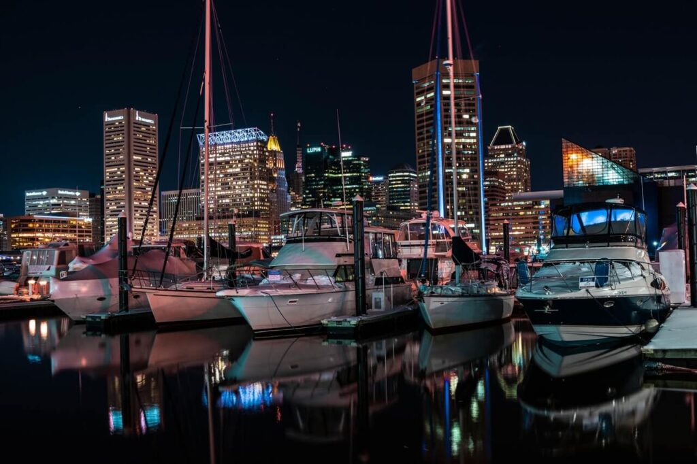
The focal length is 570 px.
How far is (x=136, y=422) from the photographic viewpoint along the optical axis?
10.8m

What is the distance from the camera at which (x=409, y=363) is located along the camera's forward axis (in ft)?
52.1

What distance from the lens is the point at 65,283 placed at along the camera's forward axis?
84.5ft

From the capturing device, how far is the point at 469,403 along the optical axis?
38.2 feet

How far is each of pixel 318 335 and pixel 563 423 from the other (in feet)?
39.7

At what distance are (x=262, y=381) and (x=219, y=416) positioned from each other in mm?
2903

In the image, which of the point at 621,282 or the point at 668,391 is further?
the point at 621,282

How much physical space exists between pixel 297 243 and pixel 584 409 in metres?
15.4

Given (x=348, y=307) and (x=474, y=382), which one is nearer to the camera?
(x=474, y=382)

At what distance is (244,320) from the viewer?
26266 mm

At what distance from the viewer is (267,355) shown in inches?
677

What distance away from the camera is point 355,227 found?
20.8 m

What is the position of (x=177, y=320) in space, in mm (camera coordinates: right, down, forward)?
(-7270, 3743, 24172)

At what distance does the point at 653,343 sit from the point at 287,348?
10508mm

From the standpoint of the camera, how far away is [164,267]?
78.6 ft

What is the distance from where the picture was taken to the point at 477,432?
9.68m

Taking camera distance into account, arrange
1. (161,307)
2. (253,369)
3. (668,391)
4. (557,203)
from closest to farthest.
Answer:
(668,391) → (253,369) → (161,307) → (557,203)

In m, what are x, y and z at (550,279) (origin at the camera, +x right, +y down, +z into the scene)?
(6.18, 1.47, 17.42)

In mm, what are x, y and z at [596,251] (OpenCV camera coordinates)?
(7628, 596, 17500)

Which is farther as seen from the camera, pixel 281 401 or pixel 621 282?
pixel 621 282

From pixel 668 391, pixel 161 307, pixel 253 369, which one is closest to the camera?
pixel 668 391

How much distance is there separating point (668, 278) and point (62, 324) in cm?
2653

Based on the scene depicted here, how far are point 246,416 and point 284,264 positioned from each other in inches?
502
